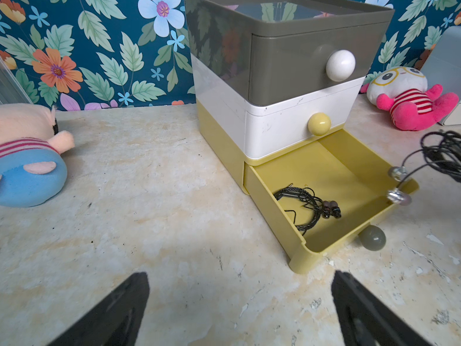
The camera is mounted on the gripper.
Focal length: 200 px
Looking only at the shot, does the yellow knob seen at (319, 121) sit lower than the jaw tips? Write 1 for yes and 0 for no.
0.
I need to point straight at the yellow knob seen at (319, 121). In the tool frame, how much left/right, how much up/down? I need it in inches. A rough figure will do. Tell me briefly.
Shift 4 inches to the right and 1 inch up.
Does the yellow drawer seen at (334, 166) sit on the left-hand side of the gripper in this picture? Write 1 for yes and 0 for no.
0
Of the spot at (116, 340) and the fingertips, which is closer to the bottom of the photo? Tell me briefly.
The spot at (116, 340) is closer to the bottom edge than the fingertips.
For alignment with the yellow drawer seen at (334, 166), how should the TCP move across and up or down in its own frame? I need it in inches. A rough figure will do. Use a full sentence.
Move the gripper 7 inches to the right and 3 inches down.
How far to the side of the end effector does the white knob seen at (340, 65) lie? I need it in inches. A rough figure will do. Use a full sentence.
To line the gripper up with the white knob seen at (340, 65), it needs to move 4 inches to the right.
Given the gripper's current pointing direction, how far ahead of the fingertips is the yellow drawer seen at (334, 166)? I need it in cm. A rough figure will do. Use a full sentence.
The forward distance from the fingertips along the approach axis to the yellow drawer seen at (334, 166) is 26 centimeters.
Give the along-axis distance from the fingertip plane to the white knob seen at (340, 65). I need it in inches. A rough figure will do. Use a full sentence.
Along the tool axis, the white knob seen at (340, 65) sits beyond the tool tip by 7 inches.
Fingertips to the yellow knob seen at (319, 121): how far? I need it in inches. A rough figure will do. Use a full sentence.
Right now, the yellow knob seen at (319, 121) is 9 inches from the gripper tips.
